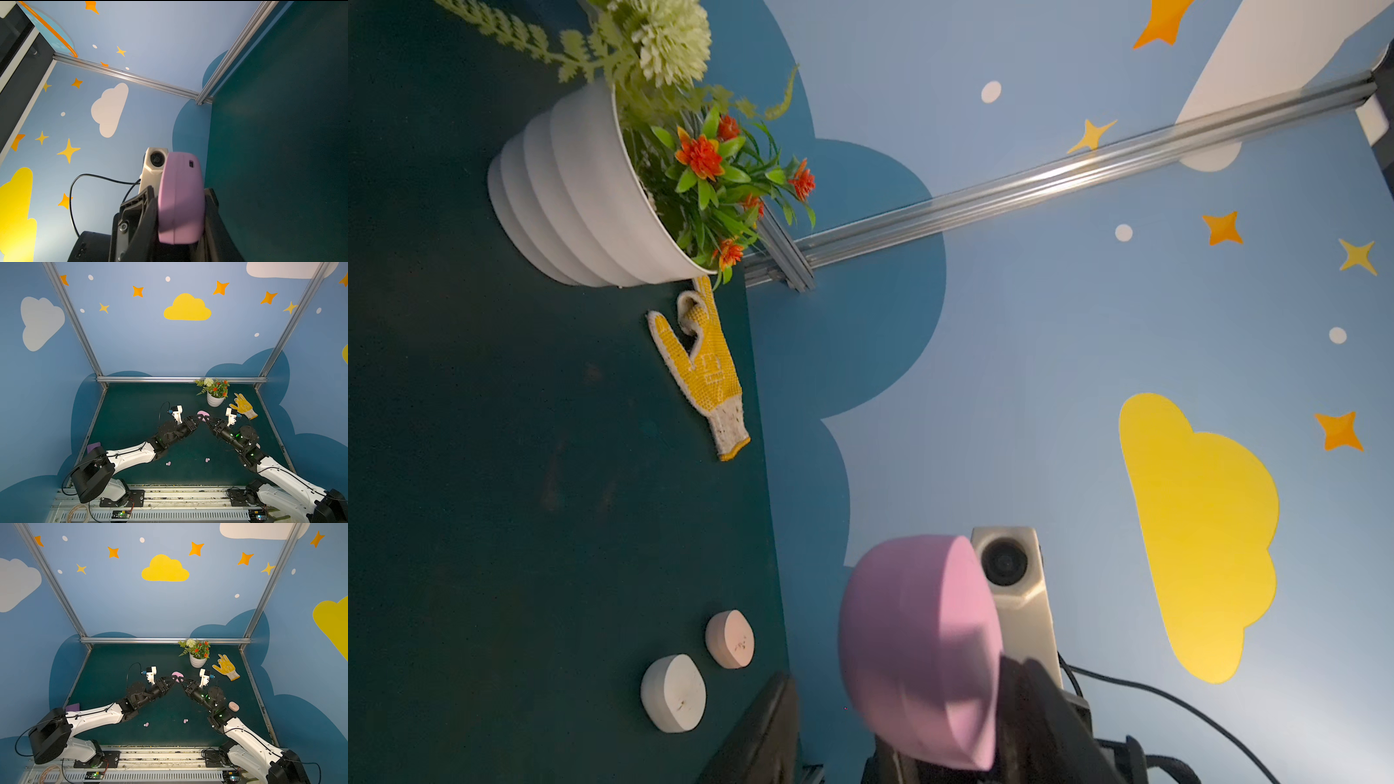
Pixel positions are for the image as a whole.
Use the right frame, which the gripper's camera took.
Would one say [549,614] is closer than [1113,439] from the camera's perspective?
Yes

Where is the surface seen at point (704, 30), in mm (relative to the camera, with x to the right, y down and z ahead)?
(-106, -217, 318)

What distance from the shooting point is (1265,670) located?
1.594ft

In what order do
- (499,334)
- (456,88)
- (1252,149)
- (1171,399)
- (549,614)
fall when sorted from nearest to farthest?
1. (549,614)
2. (499,334)
3. (456,88)
4. (1171,399)
5. (1252,149)

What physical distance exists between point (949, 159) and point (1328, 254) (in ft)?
1.73

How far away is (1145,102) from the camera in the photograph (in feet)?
1.97

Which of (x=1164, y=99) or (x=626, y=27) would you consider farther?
(x=1164, y=99)

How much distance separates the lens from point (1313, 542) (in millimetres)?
504

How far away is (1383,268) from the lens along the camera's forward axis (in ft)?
1.82

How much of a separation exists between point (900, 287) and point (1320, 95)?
622 millimetres

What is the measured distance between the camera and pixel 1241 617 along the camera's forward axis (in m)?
0.50

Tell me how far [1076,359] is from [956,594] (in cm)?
61.1

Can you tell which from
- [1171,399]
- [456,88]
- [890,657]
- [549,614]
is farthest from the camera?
[1171,399]

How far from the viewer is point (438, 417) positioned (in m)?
0.26

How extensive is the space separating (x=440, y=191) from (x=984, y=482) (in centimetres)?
57.9

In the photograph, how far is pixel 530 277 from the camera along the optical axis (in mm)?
347

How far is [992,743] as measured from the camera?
0.09 m

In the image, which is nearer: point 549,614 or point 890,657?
point 890,657

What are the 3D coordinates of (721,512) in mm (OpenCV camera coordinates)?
(-168, 130, 505)

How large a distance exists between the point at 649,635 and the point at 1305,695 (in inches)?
29.13

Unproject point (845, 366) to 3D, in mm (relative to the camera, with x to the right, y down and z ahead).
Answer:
(-36, -34, 705)

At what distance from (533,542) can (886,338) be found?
0.50 meters

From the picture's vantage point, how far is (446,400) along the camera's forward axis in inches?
10.61
